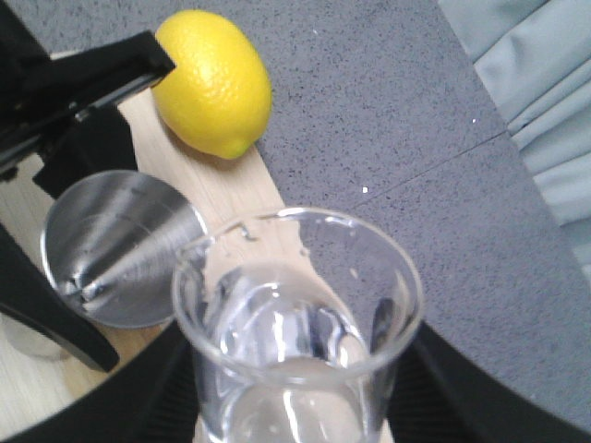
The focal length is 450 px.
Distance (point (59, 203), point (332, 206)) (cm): 24.5
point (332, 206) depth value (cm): 34.6
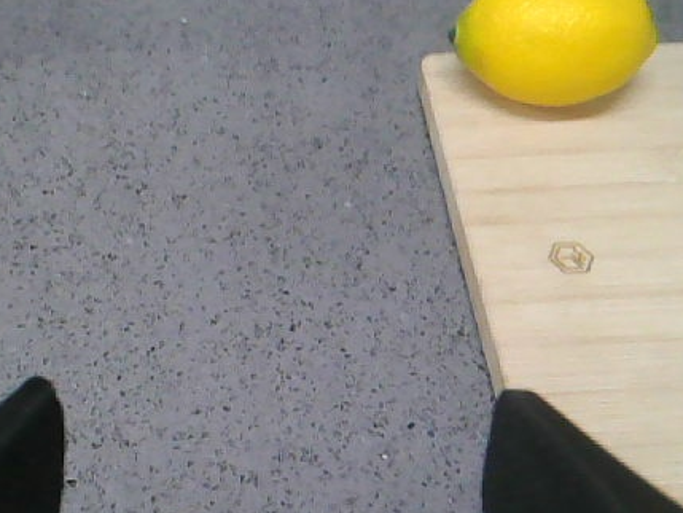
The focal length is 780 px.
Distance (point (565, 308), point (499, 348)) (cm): 3.4
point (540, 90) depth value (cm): 35.8
